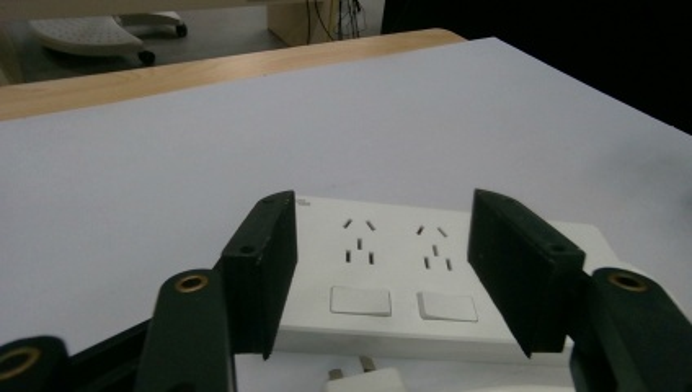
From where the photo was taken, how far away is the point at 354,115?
1.115ft

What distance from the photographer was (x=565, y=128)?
14.96 inches

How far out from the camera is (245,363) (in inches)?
6.65

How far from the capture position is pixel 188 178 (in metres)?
0.251

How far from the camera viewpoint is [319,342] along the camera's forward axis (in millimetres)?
168

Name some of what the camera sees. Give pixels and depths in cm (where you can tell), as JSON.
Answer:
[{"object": "power strip", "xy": [425, 278], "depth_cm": 18.8}, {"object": "plug", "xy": [363, 381]}]

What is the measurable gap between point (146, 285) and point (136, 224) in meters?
0.046

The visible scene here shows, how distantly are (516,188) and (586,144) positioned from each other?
135 mm

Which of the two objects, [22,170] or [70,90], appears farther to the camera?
[70,90]

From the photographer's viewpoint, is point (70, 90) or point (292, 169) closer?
point (292, 169)

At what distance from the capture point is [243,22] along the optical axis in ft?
6.509

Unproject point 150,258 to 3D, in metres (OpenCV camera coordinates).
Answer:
(-0.112, 0.036, 0.202)

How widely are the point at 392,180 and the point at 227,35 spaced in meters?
1.866

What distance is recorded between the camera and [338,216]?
211 mm

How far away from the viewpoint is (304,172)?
0.894 feet

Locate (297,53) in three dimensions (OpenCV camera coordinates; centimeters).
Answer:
(-6.3, -18.7, 46.1)

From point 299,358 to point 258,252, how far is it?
123mm

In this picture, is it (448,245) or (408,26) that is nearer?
(448,245)
